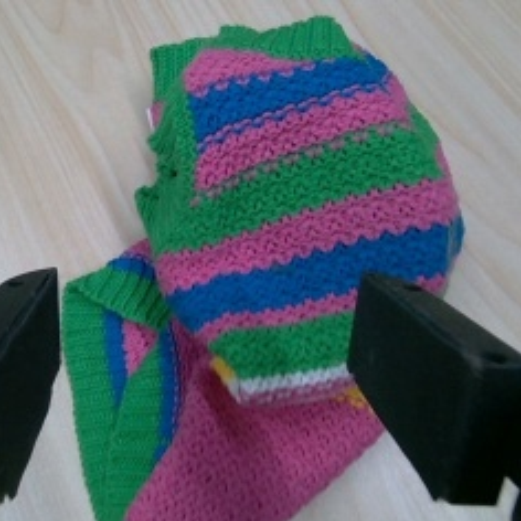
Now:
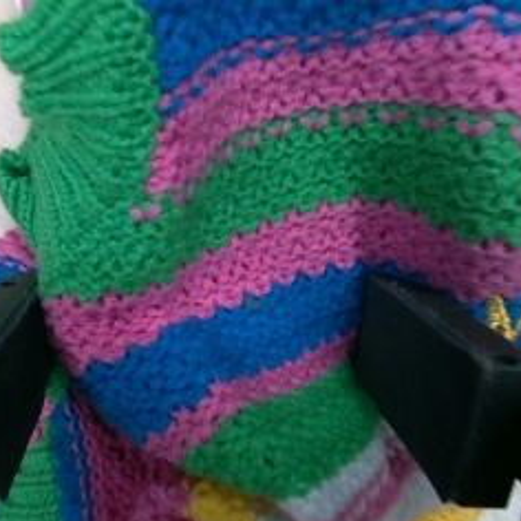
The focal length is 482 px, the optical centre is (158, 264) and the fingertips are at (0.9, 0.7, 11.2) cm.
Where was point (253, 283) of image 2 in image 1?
[280, 255]
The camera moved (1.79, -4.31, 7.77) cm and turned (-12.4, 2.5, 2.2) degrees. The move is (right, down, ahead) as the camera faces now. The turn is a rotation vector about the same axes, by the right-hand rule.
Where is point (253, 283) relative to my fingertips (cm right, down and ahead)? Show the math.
Same point in image 1: (280, 255)
Lens distortion: small
With the camera's turn undone = (280, 255) rotated by (12.4, -2.5, -2.2) degrees = (258, 145)
Disparity in y = 145 − 283 = -138 px
Pixels from centre = 145 − 264 = -119 px
Depth = (focal length × move down − pixels from centre × move ahead) ÷ disparity = (482 × (-4.31) − (-119) × 7.77) ÷ (-138) = (-2077.42 − (-924.63)) ÷ (-138) = -1152.79 ÷ (-138) = 8.4 cm
Right of the camera = (x − centre x) × depth ÷ focal length = (253 − 158) × 8.4 ÷ 482 = 1.7 cm
Down from the camera = (y − centre y) × depth ÷ focal length = (283 − 264) × 8.4 ÷ 482 = 0.3 cm
From the fingertips = (right, down, depth) − fingertips = (1.7, 0.3, 8.4) − (0.9, 0.7, 11.2) = (0.8, -0.4, -2.8) cm
Would the fingertips close on that exact spot? maybe
